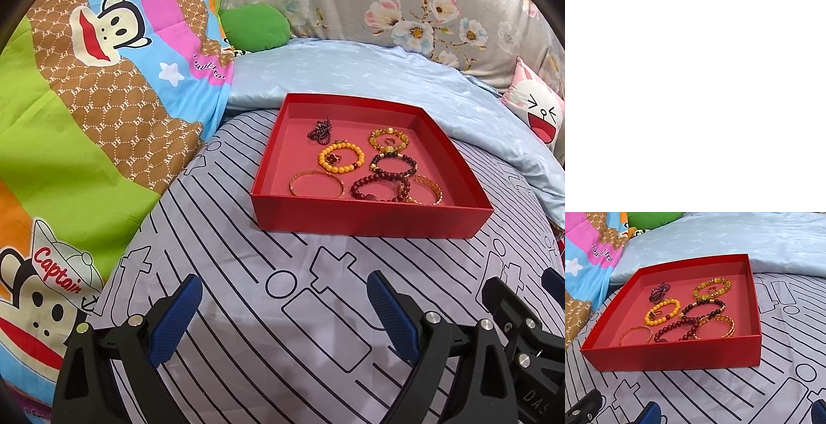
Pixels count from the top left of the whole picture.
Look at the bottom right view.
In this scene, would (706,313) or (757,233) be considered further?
(757,233)

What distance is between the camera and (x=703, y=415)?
0.556 ft

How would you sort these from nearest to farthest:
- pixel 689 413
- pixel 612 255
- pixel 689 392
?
1. pixel 689 413
2. pixel 689 392
3. pixel 612 255

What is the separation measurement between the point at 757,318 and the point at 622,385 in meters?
0.19

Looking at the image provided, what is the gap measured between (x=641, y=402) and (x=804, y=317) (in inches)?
10.02

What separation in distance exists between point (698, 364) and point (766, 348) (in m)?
0.09

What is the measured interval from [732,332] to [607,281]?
1.289ft

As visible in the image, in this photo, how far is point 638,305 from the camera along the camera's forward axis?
37.0cm

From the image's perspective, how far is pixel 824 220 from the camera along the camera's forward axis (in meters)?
0.68

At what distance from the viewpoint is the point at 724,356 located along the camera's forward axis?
0.628 ft

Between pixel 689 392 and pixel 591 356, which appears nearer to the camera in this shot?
pixel 689 392

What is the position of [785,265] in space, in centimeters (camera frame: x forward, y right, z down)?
(33.6, 17.3, -11.2)

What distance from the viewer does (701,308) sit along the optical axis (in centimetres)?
31.2

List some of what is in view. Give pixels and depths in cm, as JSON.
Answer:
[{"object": "shallow red box", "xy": [675, 356], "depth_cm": 20.3}, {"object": "light blue blanket", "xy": [795, 246], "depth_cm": 40.2}]

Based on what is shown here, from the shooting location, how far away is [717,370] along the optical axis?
208 millimetres

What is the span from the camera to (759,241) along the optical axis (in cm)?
44.8

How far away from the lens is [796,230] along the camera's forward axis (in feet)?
1.74

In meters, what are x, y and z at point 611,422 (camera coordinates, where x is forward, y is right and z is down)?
(0.185, -0.109, 0.118)
